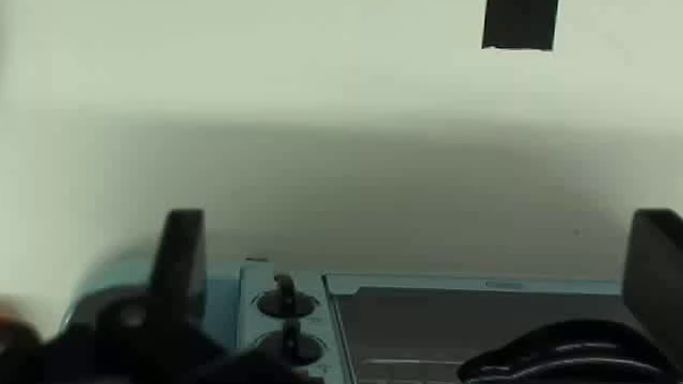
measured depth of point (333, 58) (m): 0.543
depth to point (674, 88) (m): 0.578
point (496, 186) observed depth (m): 0.588
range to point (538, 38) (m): 0.556
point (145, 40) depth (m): 0.524
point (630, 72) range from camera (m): 0.571
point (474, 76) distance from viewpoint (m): 0.559
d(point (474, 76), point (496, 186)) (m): 0.085
